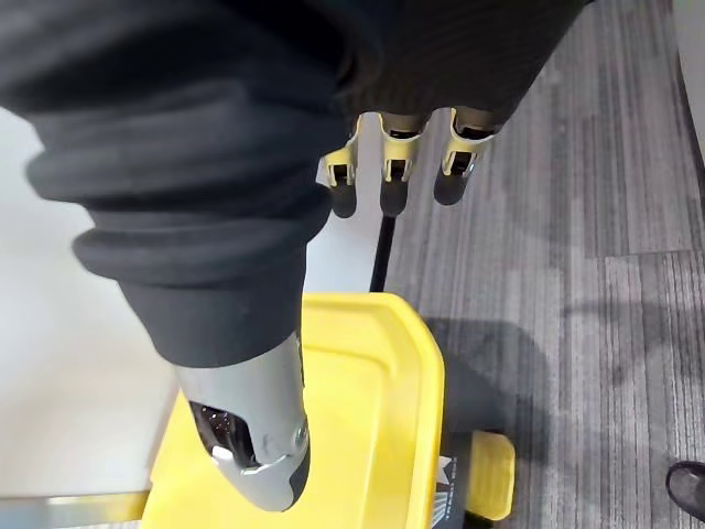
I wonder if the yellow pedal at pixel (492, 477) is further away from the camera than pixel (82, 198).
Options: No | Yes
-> Yes
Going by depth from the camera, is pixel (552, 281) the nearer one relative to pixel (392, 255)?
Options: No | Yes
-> Yes
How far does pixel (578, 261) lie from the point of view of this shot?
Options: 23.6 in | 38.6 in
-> 23.6 in
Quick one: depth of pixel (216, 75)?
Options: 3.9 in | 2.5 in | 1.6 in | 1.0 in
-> 1.6 in
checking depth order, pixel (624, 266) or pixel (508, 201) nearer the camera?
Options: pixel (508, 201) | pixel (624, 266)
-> pixel (624, 266)
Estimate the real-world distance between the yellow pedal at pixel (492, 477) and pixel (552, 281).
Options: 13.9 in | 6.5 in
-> 13.9 in
